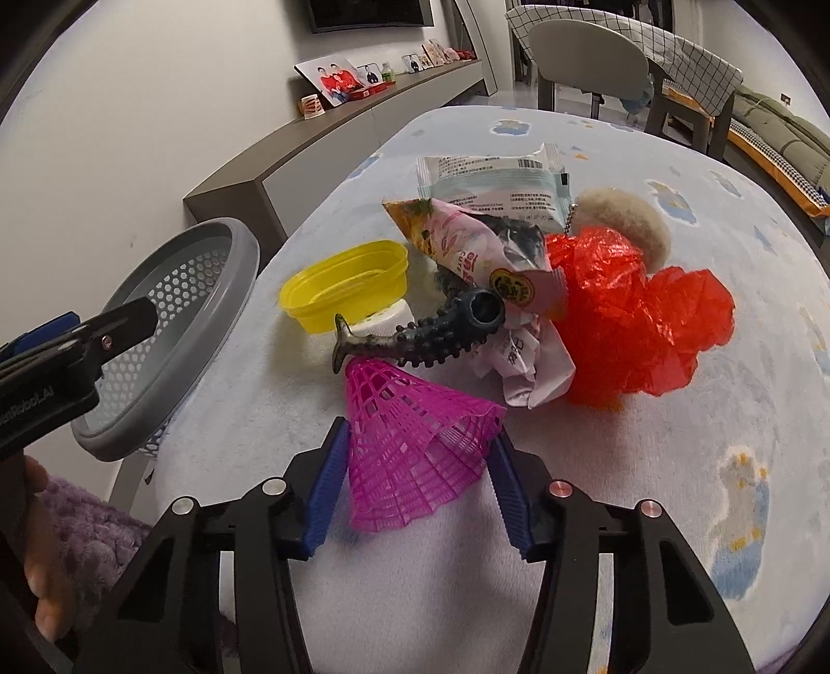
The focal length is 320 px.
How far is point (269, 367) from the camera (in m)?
0.169
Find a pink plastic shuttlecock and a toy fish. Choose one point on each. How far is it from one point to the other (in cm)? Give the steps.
Pink plastic shuttlecock: pixel (422, 438), depth ≈ 10.4 cm
Toy fish: pixel (473, 314), depth ≈ 12.0 cm
Offset in the image plane ≈ 4.8 cm
Depth offset = 12.0 - 10.4 = 1.6 cm
Straight-line distance = √(offset in the image plane² + depth offset²) = √(4.8² + 1.6²) = 5.1 cm
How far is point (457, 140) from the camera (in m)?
0.321
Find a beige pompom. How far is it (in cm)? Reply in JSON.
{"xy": [609, 207], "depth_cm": 12.9}
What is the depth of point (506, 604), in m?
0.091
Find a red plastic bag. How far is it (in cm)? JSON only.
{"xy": [635, 333], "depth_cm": 8.4}
